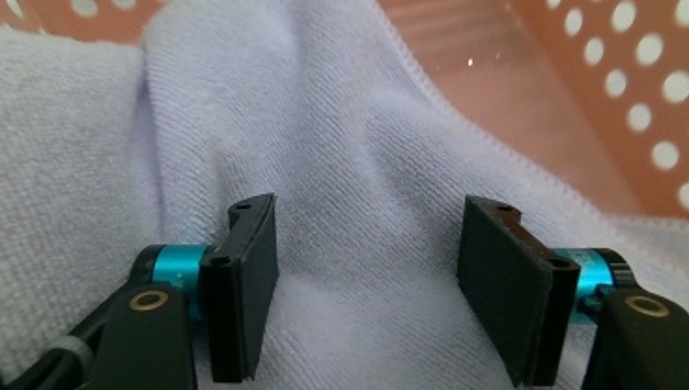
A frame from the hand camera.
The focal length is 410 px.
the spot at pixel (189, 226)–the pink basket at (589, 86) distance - 6.0 in.
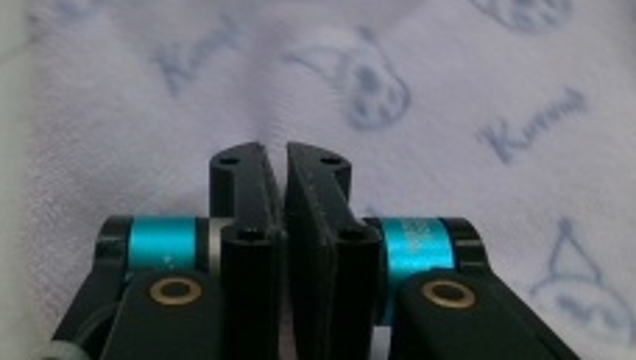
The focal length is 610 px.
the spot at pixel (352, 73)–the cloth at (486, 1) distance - 2.1 in.
